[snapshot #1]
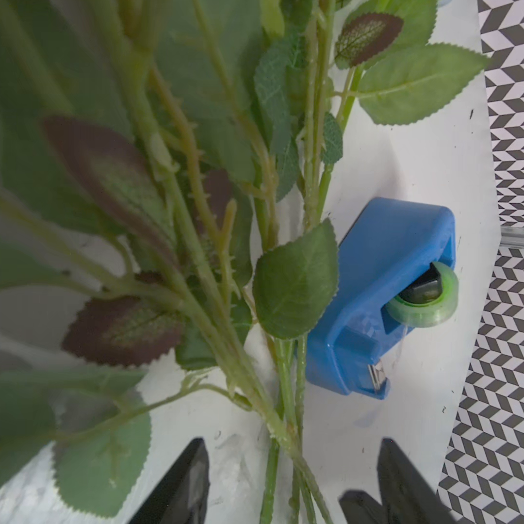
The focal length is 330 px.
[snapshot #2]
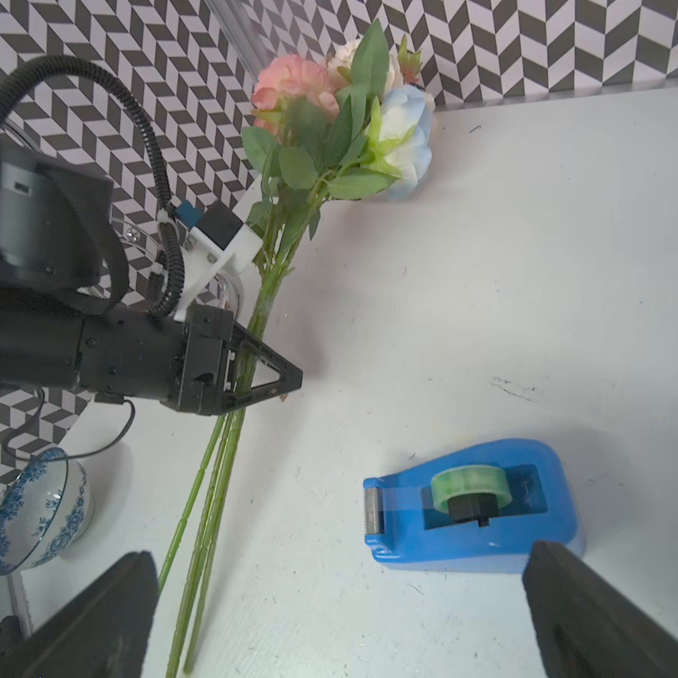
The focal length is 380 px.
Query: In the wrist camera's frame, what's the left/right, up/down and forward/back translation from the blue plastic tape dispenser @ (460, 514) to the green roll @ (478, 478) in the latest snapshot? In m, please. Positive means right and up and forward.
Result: 0.010, 0.018, 0.000
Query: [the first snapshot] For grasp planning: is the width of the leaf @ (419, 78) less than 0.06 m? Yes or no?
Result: Yes.
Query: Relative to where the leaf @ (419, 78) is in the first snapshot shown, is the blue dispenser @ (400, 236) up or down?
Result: down
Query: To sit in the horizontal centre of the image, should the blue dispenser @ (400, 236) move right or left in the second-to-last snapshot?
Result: left
